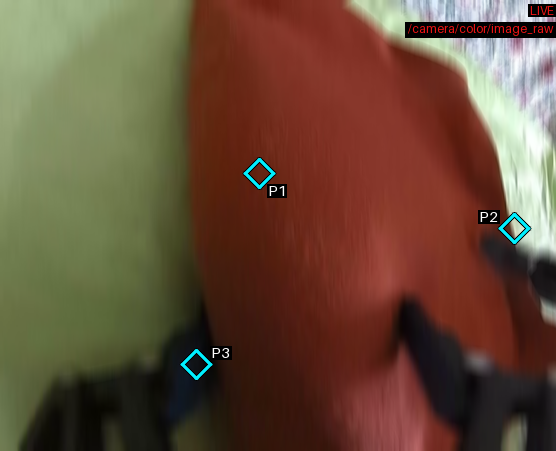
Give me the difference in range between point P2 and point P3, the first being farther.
7.2 inches.
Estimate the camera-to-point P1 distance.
3.7 inches.
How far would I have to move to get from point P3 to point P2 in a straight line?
13.3 inches.
